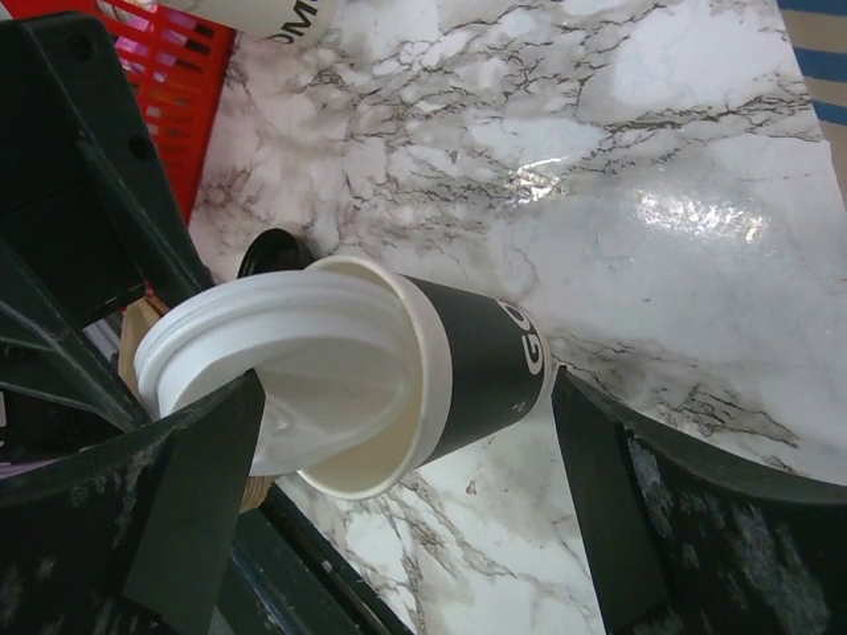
1. How far apart are the fingertips and the white lid at <327, 338> (cm)? Tell me briefly.
I'd put it at 2.7 centimeters.
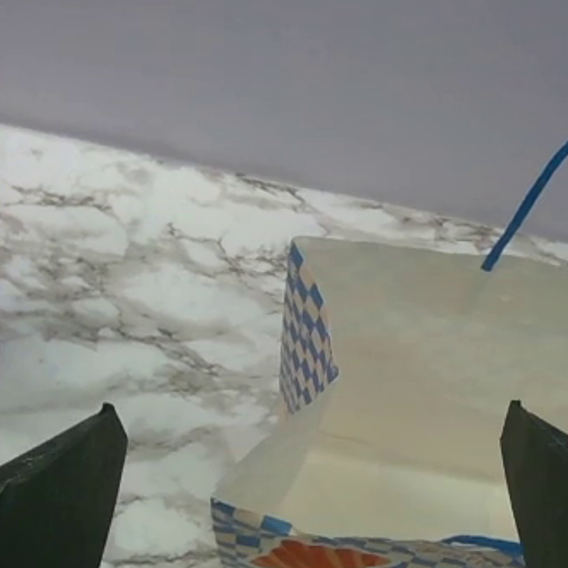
2. How far apart are the fingertips and the paper bag at <411, 346> (cm)? Tell me briefly.
I'd put it at 25.5 centimeters.
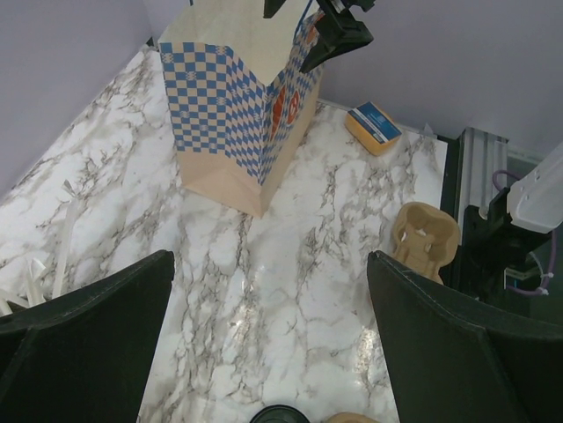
3. How far apart are the fingertips and the bag at <241, 99> (cm)? Tell me briefly.
I'd put it at 30.4 centimeters.
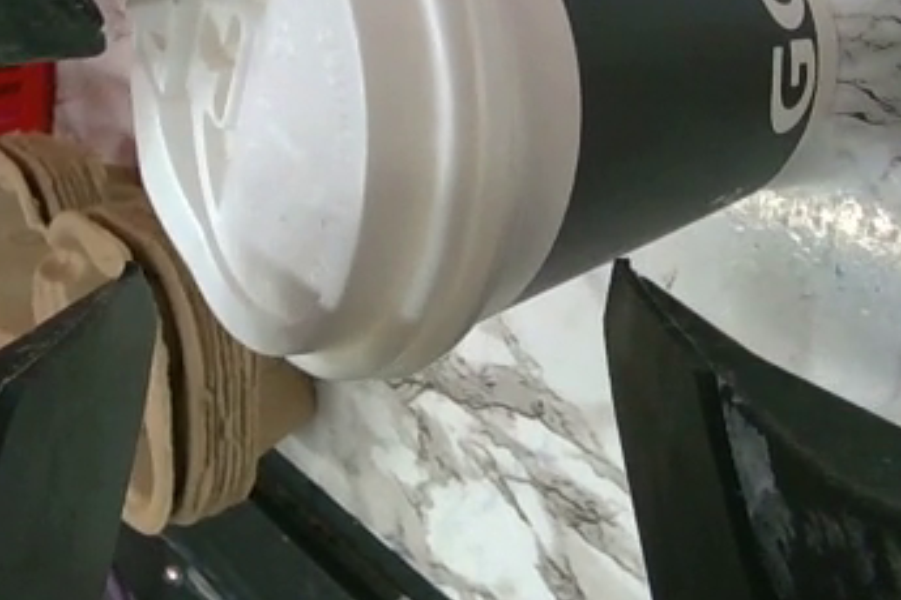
4. How far apart are the fingertips and the white lid at <356, 92> (cm)? Tell me briefly.
I'd put it at 3.4 centimeters.
